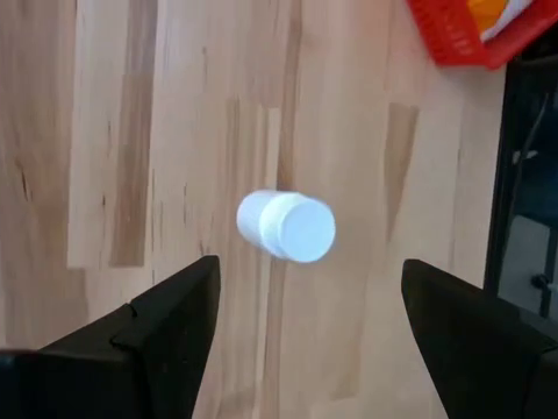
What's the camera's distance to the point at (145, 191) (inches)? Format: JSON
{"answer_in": 9.4}
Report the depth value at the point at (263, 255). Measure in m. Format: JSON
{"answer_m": 0.274}
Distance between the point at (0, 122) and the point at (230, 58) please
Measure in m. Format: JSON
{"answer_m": 0.140}
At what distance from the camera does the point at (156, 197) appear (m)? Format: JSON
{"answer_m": 0.242}
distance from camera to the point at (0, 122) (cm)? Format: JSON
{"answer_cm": 20.7}
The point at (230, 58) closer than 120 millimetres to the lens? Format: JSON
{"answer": false}
